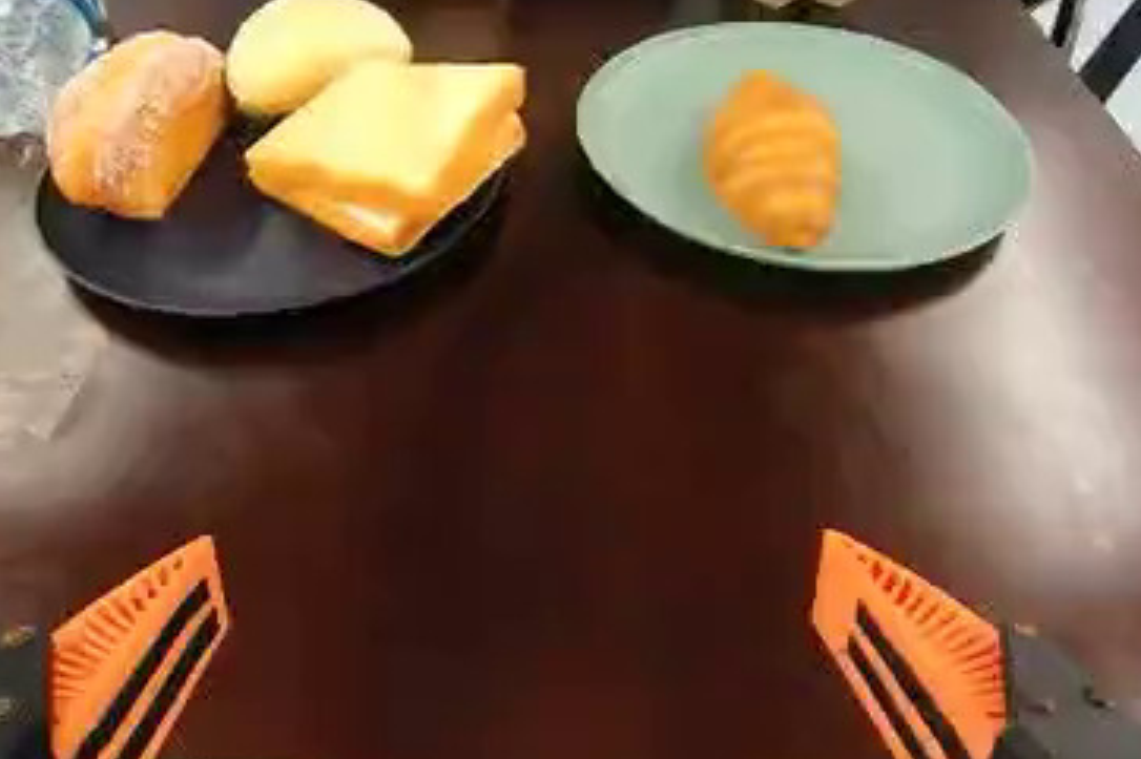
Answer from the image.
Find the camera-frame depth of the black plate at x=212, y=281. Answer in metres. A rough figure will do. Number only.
0.37
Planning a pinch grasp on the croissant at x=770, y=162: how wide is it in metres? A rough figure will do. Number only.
0.07
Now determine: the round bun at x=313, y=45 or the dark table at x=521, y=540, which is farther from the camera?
round bun
